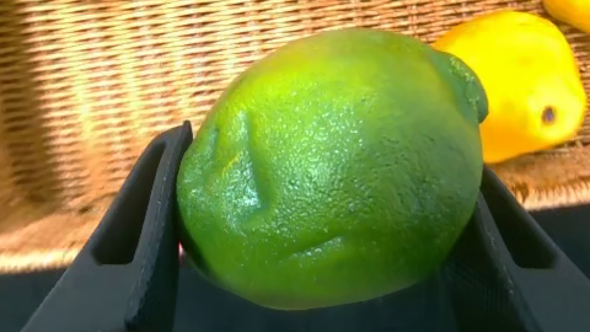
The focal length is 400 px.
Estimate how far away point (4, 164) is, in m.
0.218
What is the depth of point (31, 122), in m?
0.227
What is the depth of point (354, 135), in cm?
7.6
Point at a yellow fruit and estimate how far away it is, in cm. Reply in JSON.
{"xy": [509, 43], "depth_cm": 16.0}
